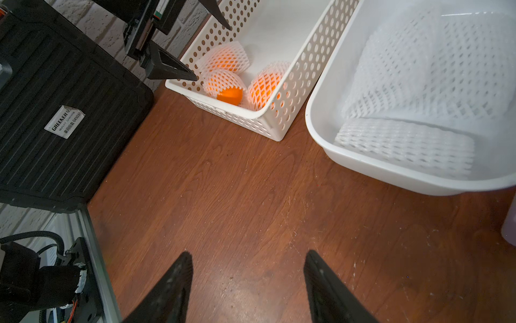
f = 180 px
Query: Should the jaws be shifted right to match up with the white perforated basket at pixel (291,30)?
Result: yes
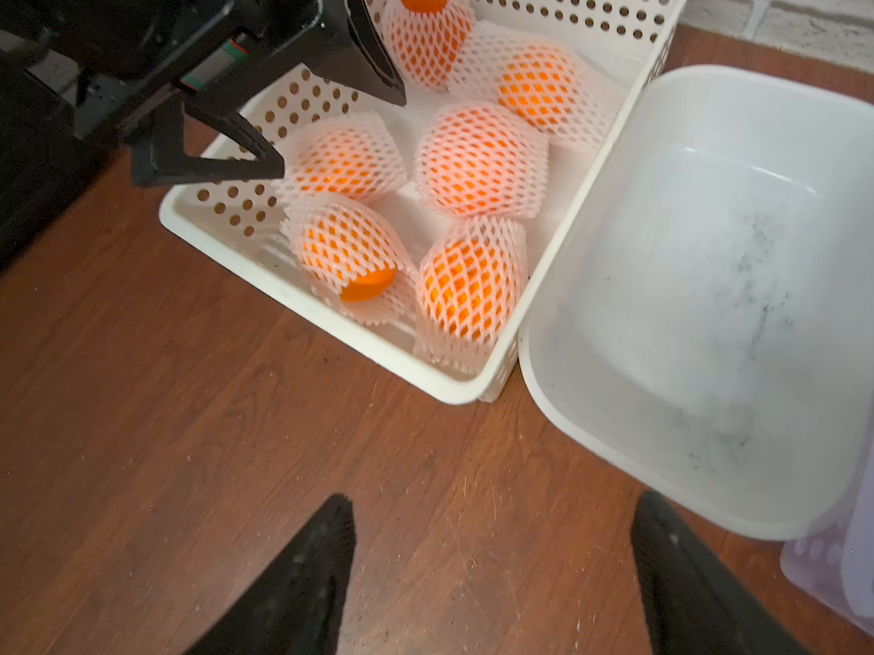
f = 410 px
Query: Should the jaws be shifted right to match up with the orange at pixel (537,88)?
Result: yes
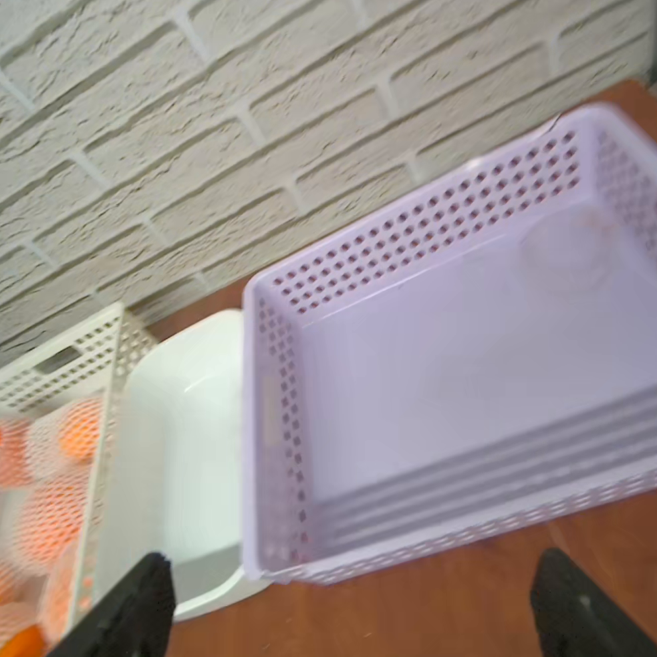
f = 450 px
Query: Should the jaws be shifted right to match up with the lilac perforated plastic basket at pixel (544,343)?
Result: yes
